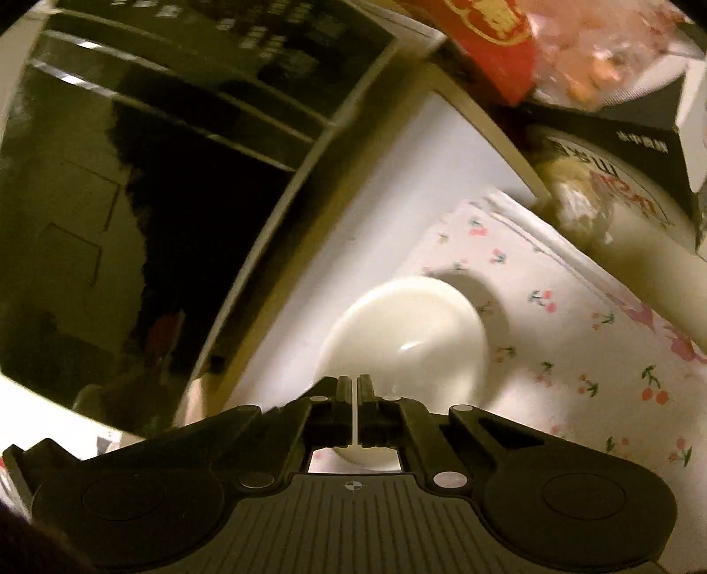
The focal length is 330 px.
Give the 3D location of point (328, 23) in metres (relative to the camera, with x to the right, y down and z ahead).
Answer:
(-0.014, -0.153, 0.129)

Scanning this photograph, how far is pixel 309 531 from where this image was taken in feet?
0.141

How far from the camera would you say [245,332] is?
29.6cm

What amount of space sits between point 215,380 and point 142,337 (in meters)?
0.132

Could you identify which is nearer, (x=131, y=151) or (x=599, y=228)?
(x=131, y=151)

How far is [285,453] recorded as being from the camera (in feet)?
0.210

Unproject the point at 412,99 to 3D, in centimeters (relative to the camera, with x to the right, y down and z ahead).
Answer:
(4.2, -15.3, 20.8)

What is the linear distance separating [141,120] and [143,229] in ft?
0.221

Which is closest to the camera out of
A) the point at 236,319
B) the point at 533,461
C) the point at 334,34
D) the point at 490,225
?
the point at 533,461

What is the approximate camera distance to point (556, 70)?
237 millimetres

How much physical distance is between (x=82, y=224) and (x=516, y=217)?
287 mm

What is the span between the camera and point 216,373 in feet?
1.086

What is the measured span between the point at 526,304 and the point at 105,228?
25.5 centimetres

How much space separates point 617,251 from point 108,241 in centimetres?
59.6

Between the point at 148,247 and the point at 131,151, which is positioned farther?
the point at 148,247

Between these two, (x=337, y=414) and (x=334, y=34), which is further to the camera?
(x=334, y=34)

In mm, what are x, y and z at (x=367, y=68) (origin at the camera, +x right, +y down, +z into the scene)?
(7, -134, 152)

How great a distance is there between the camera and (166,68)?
0.387 ft

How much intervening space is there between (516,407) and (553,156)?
0.425 m

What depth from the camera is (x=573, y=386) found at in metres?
0.128

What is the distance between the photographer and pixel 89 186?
0.458ft

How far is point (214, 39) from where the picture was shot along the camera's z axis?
118 millimetres

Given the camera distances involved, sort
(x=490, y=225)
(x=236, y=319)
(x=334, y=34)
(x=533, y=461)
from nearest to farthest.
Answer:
1. (x=533, y=461)
2. (x=334, y=34)
3. (x=490, y=225)
4. (x=236, y=319)
